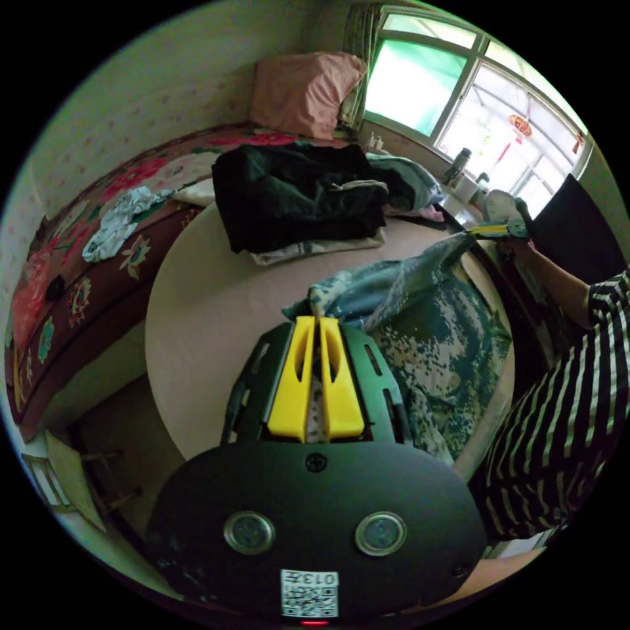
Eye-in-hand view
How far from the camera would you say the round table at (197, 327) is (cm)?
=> 21.1 cm from the camera.
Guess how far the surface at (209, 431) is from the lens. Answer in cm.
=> Somewhere near 16.5 cm.
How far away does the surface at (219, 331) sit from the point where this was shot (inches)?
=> Looks like 8.5 in.
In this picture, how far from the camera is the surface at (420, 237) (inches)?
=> I'd estimate 15.5 in.
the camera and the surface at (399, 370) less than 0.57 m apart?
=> yes
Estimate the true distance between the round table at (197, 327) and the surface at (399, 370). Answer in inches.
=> About 11.0 in.
